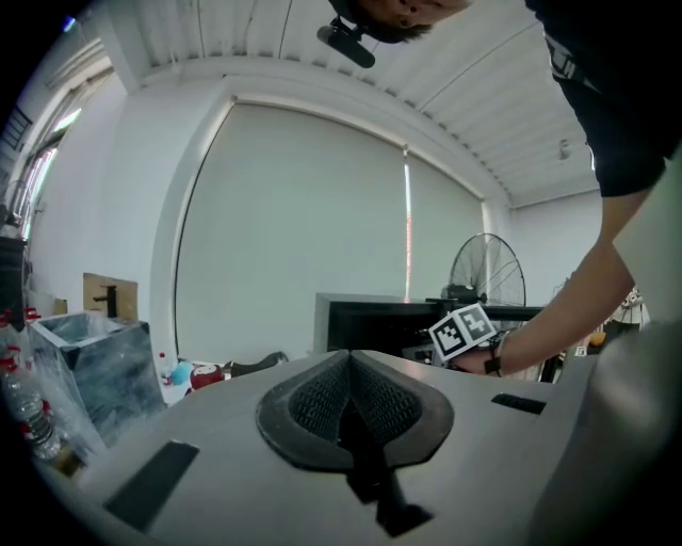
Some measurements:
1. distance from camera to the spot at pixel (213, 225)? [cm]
88.6 cm
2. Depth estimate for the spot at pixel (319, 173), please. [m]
1.169 m
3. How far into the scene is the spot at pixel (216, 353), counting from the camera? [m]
0.864 m
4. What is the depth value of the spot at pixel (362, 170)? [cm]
132.3 cm
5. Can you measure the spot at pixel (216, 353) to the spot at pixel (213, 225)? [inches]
34.3 in
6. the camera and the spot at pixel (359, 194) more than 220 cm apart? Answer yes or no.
no
